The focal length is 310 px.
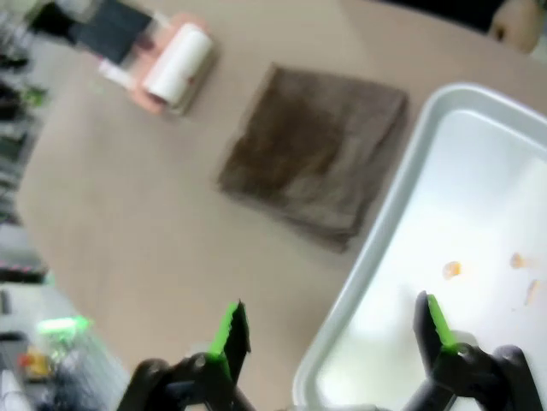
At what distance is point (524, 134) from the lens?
0.224 meters

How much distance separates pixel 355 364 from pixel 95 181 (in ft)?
1.461

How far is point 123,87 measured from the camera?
463mm

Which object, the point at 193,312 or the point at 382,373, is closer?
the point at 382,373

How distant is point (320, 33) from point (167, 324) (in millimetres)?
398

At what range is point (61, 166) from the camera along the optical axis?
505 mm

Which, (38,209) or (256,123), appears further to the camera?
(38,209)

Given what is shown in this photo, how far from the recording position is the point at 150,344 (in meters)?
0.350

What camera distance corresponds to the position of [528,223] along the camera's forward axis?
21.5cm

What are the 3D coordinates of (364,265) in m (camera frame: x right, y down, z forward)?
(0.080, 0.043, 0.250)

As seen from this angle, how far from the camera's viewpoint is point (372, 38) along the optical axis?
0.309 meters

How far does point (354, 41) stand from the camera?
1.040ft

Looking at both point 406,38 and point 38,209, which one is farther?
point 38,209

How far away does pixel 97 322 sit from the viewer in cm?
39.9

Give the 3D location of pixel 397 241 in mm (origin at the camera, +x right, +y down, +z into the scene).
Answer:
(115, 23, 262)

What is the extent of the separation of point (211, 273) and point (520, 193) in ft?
1.073

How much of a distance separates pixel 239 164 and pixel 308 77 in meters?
0.121

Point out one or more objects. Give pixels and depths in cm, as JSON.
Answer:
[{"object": "cloth", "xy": [316, 153], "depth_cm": 29.4}]
